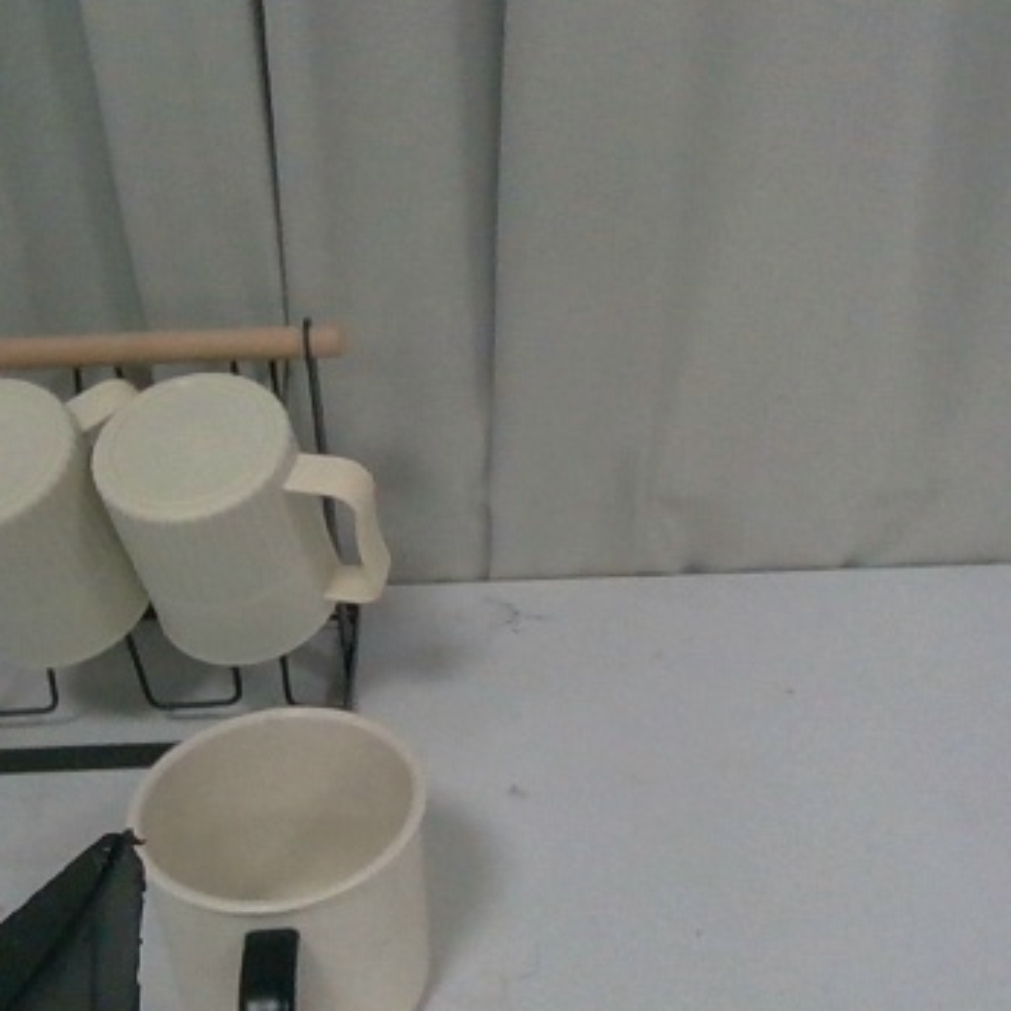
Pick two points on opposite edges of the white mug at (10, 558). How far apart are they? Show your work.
True size: about 11.4 cm
Opposite edges: (3, 379), (15, 658)
Apparent size = sqrt((15 - 3)^2 + (658 - 379)^2) = 279 px
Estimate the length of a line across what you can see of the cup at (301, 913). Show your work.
True size: about 8.1 cm
Opposite edges: (167, 950), (423, 880)
Apparent size = sqrt((423 - 167)^2 + (950 - 880)^2) = 265 px
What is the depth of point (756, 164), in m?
0.51
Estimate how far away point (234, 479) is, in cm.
42.2
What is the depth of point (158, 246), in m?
0.51
